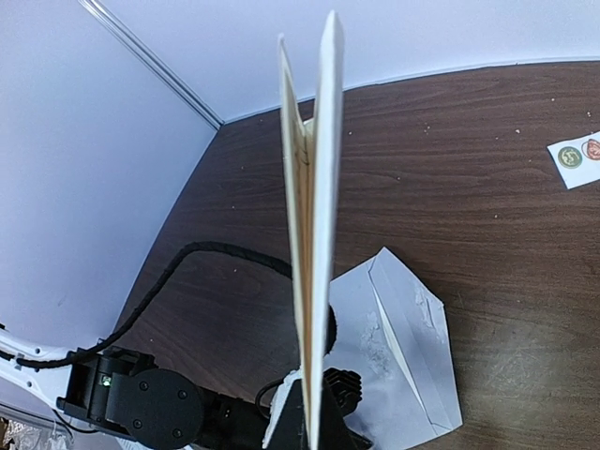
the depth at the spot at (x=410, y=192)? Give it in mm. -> approximately 400 mm
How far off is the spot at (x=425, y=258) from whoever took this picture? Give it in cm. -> approximately 34.2 cm
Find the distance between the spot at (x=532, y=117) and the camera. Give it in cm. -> approximately 34.1 cm
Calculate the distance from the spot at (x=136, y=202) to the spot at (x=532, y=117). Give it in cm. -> approximately 87.8 cm
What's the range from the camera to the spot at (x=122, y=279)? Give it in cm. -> approximately 73.8 cm
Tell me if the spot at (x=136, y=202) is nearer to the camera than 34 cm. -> no
